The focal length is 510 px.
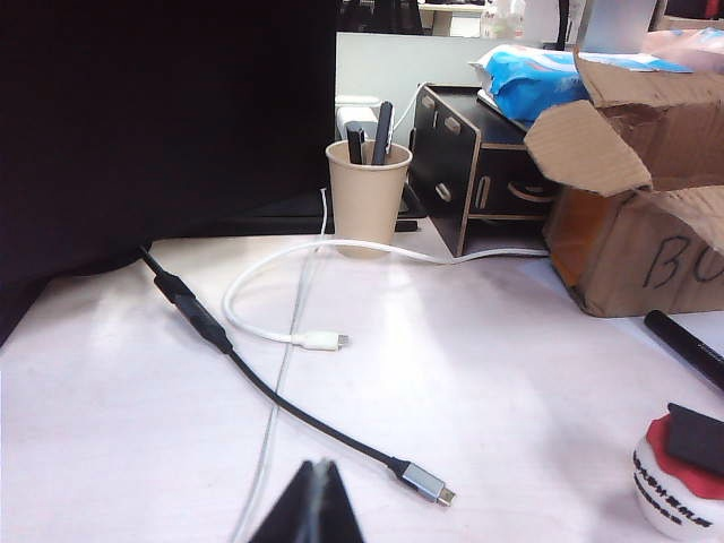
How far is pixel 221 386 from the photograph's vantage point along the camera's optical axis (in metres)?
0.322

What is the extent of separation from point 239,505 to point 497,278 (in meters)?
0.291

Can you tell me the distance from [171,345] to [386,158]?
0.819 feet

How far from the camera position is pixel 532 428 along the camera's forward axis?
12.07 inches

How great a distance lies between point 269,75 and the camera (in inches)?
15.26

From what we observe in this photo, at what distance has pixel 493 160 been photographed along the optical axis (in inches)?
16.91

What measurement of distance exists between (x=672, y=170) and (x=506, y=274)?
161 mm

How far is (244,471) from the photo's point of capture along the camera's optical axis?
0.884 feet

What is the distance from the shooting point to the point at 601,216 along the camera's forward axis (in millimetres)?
371

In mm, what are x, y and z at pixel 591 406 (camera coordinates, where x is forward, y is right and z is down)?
(326, 138, 85)

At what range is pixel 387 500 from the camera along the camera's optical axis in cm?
25.9

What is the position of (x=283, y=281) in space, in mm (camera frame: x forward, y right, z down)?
(432, -74, 7)

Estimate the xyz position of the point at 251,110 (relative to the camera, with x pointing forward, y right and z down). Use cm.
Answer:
(39.0, -9.1, -12.3)

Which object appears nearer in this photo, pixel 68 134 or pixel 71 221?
pixel 68 134

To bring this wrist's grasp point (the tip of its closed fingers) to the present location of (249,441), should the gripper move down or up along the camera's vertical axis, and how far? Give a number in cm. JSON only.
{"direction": "down", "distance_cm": 5.6}

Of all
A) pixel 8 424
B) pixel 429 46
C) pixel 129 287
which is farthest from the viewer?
pixel 429 46

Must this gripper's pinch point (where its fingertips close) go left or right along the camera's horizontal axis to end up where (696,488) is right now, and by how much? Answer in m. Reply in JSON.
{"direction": "right", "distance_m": 0.150}

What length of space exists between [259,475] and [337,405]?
6.4 centimetres

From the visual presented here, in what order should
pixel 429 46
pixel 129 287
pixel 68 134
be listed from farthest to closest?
pixel 429 46, pixel 129 287, pixel 68 134

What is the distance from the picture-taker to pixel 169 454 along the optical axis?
276 mm

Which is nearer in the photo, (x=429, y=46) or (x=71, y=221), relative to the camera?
(x=71, y=221)

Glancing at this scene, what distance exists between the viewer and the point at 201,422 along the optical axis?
0.296 meters

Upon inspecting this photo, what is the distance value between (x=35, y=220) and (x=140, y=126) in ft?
0.283

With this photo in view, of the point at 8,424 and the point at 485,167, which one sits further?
the point at 485,167

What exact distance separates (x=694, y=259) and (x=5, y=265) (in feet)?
1.547

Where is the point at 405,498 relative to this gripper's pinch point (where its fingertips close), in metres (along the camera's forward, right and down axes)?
(0.166, 0.026, 0.076)

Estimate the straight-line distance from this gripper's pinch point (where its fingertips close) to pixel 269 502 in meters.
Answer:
0.182
